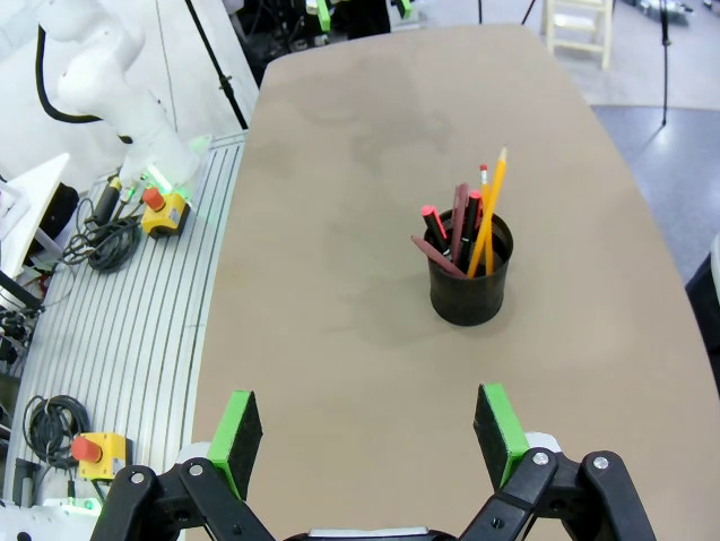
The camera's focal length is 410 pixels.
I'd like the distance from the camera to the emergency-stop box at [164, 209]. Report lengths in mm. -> about 768 millimetres
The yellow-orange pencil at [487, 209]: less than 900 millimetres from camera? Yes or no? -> yes
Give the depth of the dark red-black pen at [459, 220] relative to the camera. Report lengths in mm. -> about 380 millimetres
